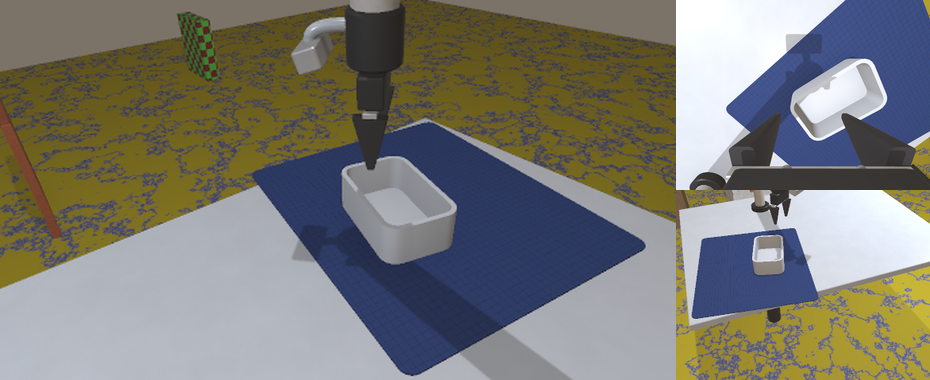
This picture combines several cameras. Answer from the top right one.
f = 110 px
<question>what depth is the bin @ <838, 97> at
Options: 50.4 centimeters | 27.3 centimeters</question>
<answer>27.3 centimeters</answer>
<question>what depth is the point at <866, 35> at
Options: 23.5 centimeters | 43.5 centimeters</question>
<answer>23.5 centimeters</answer>
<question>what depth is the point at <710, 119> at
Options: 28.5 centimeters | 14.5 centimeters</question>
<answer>28.5 centimeters</answer>
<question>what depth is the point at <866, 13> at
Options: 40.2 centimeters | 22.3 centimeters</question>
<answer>22.3 centimeters</answer>
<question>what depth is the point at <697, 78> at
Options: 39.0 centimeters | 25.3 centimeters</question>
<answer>25.3 centimeters</answer>
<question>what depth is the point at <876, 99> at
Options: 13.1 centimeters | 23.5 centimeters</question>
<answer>23.5 centimeters</answer>
